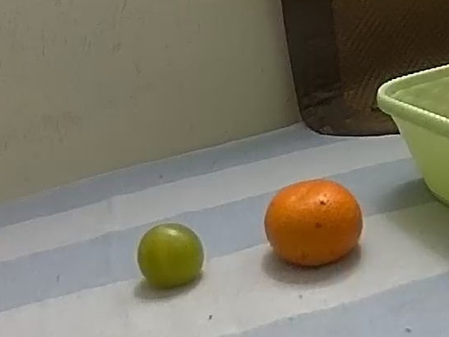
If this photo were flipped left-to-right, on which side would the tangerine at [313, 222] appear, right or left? Left
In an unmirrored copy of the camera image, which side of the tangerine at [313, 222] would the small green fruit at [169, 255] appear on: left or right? Left
